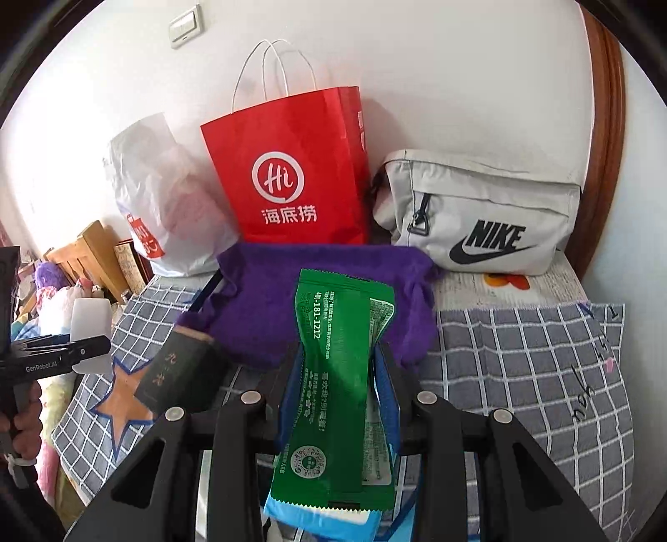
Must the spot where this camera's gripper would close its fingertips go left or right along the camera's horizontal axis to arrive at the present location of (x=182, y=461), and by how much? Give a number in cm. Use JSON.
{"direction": "left", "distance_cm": 4.4}

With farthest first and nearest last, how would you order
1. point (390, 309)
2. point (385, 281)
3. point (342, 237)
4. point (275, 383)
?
point (342, 237)
point (385, 281)
point (390, 309)
point (275, 383)

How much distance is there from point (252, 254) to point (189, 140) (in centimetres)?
30.5

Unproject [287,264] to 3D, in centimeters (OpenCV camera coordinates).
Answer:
(-8.8, -3.3, 42.9)

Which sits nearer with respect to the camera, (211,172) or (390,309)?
(390,309)

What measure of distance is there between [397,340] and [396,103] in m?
0.369

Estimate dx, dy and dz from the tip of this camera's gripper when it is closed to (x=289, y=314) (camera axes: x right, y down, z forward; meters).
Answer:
(-0.071, 0.006, 0.227)

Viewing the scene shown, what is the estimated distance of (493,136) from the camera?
335mm

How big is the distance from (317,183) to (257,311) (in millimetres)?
207

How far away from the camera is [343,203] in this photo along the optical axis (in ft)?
1.192

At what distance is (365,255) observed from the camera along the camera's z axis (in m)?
0.392

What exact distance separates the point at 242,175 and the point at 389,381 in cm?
38.0

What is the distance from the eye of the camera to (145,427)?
9.41 inches

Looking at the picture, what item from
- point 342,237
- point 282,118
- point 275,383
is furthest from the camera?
point 342,237

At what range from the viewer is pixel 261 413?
7.1 cm

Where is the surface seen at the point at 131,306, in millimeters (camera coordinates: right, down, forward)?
(-455, 49, 427)

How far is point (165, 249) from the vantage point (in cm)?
38.6

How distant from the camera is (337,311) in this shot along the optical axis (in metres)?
0.123

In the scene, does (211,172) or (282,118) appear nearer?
(282,118)

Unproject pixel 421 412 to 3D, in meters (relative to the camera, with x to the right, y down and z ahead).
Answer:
(0.026, 0.040, 0.070)

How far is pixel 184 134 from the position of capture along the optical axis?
1.352 ft

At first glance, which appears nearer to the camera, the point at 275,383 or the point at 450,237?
the point at 275,383

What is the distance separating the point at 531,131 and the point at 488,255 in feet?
0.878

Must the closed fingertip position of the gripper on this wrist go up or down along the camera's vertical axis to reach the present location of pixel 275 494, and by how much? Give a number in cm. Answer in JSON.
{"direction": "down", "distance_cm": 4.3}

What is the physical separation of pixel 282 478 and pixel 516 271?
0.411 meters

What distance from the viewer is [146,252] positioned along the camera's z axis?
0.401 meters

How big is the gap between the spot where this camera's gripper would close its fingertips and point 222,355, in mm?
223
